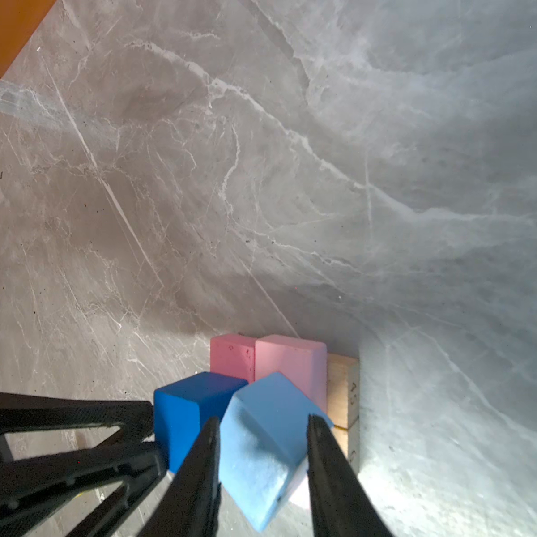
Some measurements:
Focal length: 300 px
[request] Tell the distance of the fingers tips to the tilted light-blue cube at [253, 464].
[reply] 1.4 cm.
